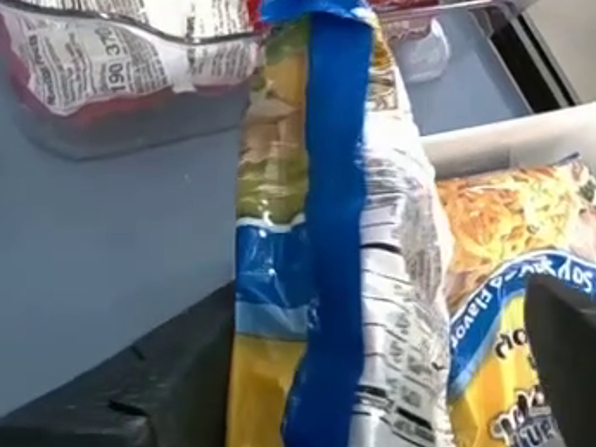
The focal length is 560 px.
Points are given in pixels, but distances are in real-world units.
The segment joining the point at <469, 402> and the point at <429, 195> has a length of 4.6 inches.
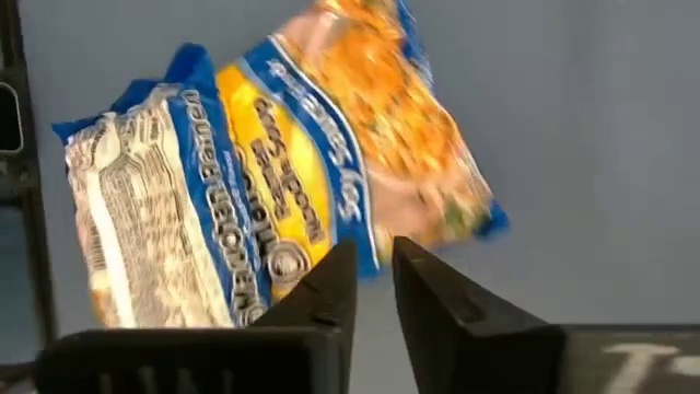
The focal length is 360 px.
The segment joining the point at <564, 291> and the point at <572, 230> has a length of 1.1 inches.
